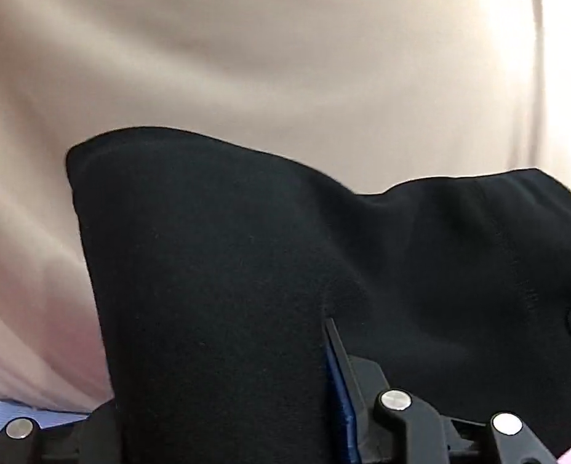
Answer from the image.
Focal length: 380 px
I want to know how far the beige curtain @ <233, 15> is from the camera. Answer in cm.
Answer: 32.4 cm.
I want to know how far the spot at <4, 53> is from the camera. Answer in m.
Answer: 0.252 m.
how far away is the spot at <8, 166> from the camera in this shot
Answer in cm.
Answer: 29.6 cm.
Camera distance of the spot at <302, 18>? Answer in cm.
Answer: 35.0 cm.
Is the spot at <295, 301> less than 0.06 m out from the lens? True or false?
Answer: False.
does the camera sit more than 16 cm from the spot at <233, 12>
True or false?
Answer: True.
